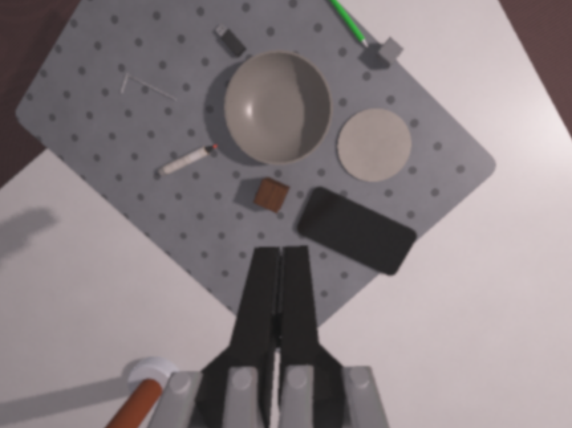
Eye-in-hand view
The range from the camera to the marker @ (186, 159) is 0.427 metres.
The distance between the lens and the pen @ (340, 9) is 0.353 metres.
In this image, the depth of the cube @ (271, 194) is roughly 0.393 metres.
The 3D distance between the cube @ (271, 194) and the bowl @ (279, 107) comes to 0.118 metres.
